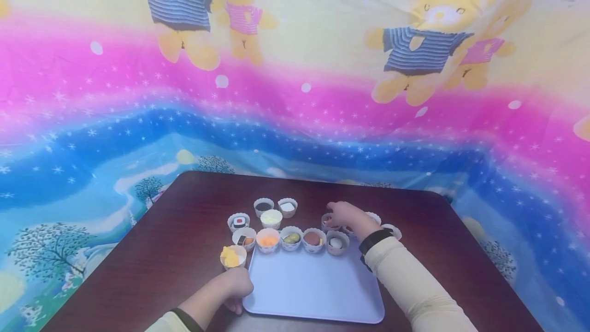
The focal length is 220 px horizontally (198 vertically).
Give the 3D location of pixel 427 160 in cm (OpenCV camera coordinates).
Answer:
(46.5, -2.3, 76.1)

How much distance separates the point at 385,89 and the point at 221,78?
453 mm

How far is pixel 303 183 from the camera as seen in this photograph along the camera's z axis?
89.1 cm

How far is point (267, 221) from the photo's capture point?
2.055 ft

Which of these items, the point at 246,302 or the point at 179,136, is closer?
the point at 246,302

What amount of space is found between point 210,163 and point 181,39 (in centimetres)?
44.4

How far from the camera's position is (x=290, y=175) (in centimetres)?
83.0

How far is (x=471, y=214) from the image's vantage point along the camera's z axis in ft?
2.34

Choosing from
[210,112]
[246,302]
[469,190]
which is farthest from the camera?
[469,190]

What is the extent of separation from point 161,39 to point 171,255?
60.6 cm

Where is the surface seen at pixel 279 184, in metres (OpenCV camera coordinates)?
(-0.060, 0.084, 0.873)

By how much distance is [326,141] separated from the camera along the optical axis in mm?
676

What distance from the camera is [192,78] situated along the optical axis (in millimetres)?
593

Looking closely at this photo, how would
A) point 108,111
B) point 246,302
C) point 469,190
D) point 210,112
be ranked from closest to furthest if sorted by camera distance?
point 246,302 < point 108,111 < point 210,112 < point 469,190

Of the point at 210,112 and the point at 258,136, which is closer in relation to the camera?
the point at 210,112

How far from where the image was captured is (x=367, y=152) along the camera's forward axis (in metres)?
0.73

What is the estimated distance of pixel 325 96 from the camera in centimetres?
61.9

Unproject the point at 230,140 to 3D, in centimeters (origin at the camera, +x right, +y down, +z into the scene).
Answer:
(-21.2, -9.4, 72.2)

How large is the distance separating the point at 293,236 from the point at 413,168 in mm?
517

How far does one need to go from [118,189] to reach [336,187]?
2.331ft

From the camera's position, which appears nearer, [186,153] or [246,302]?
[246,302]

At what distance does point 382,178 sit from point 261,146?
0.46 m

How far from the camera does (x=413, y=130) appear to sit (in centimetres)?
69.8
